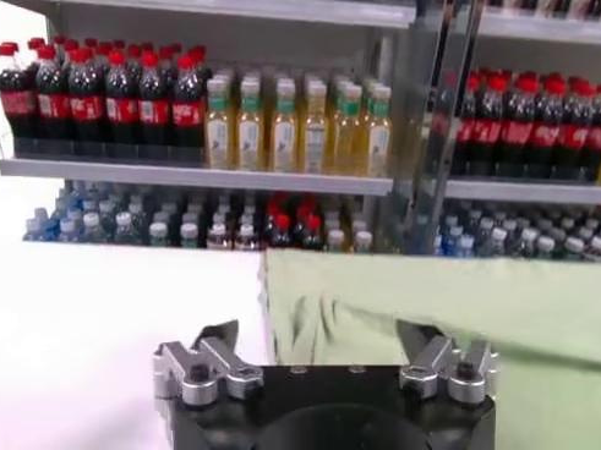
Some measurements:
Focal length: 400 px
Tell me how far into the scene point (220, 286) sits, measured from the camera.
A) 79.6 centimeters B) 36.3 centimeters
B) 36.3 centimeters

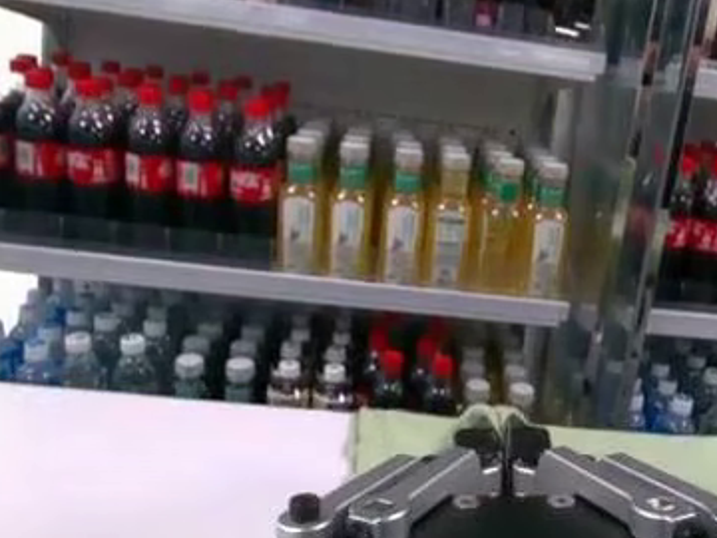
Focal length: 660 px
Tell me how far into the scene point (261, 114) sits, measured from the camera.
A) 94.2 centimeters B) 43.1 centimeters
A) 94.2 centimeters

